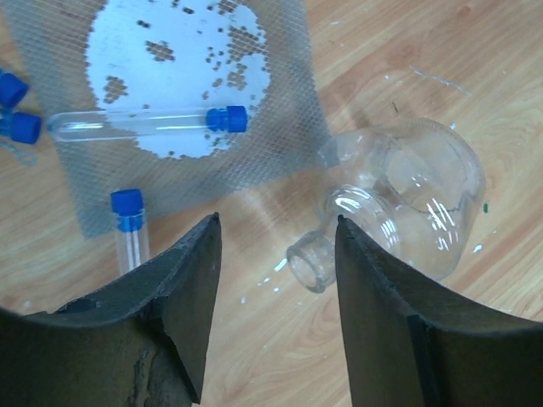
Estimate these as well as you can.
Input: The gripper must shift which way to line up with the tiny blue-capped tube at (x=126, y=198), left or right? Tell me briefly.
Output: Left, that's it.
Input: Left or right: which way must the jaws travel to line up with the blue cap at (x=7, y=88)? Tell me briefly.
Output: For the blue cap at (x=7, y=88), it's left.
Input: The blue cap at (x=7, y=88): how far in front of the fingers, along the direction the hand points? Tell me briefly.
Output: 5.2 centimeters or so.
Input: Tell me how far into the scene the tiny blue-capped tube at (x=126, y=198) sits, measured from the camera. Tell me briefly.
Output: The camera is 17.6 centimeters from the tiny blue-capped tube at (x=126, y=198).
